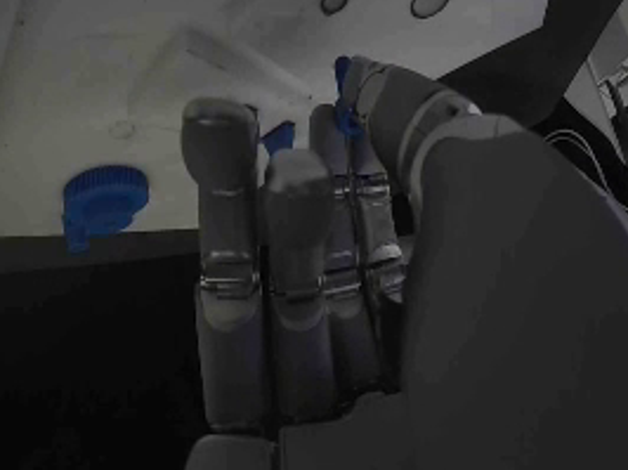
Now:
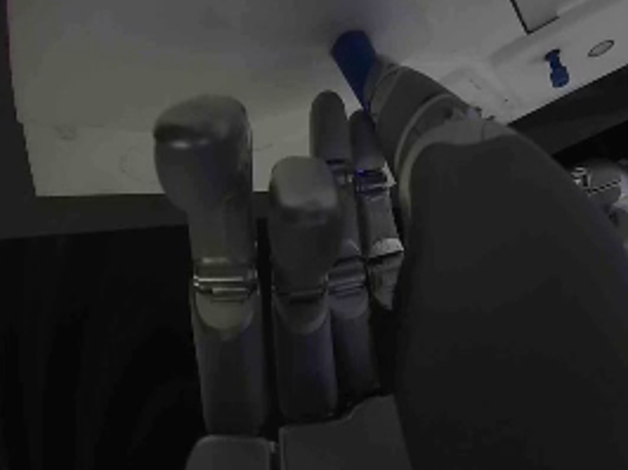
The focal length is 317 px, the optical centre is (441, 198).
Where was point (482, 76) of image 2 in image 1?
[231, 51]
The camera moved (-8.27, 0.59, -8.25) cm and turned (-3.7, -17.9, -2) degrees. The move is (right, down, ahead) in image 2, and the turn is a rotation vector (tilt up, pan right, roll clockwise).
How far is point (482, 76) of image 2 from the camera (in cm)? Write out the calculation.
Same point in image 1: (231, 51)
Lens distortion: too large to triangulate
Depth by eye ≈ 22.2 cm
